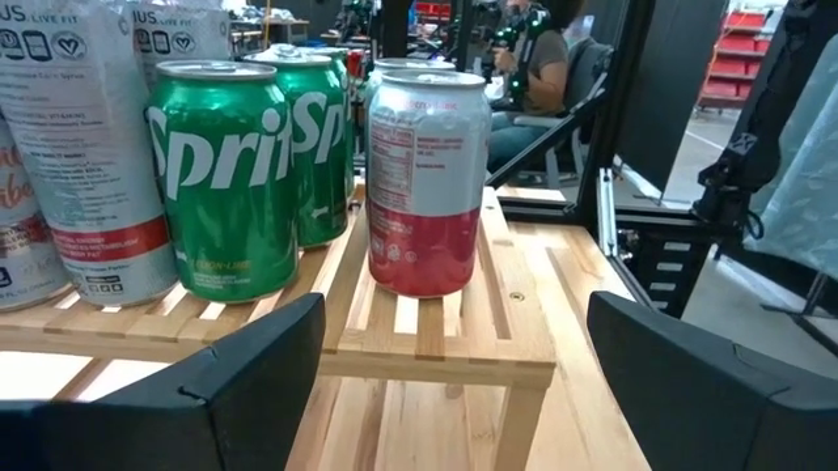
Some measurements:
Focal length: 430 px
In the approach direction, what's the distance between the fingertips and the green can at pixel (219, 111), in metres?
0.10 meters
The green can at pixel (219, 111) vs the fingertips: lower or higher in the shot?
Higher
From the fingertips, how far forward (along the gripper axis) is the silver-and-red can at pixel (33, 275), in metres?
0.10 meters
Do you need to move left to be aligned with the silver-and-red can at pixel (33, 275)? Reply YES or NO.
YES
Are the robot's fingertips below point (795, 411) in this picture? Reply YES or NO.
NO
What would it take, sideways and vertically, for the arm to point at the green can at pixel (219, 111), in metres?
Left by 0.10 meters; up by 0.04 meters
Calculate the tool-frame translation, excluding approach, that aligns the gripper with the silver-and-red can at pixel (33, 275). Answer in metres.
Left by 0.21 meters; down by 0.04 meters
